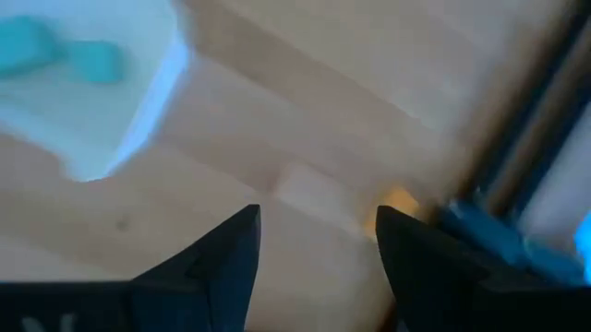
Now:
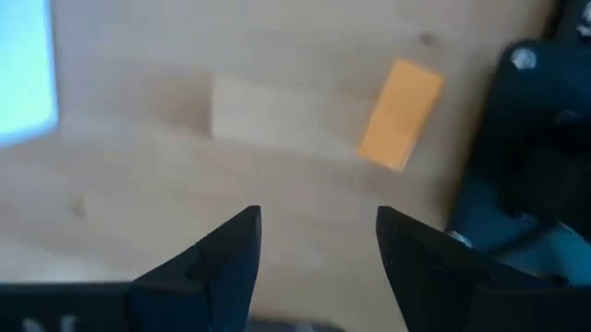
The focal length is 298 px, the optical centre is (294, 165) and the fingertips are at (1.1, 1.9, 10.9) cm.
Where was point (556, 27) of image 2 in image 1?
[467, 194]
